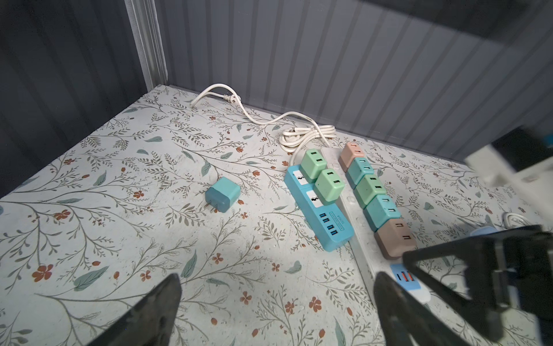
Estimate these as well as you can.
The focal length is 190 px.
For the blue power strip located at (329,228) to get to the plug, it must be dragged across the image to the left.
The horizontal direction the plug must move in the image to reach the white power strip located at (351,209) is right.
